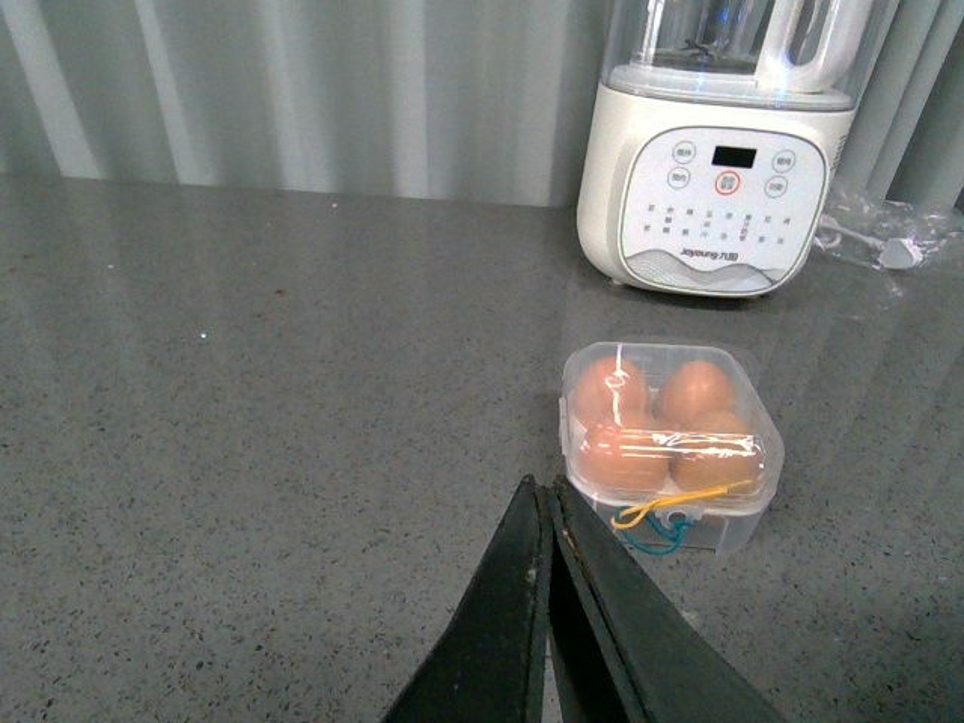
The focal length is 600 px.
Measured left/right from the fingertips, the egg seen at (x=698, y=390) sits 10.5 cm right.
The forward offset of the egg seen at (x=698, y=390) from the gripper's fingertips along the gripper's axis is 19.1 cm.
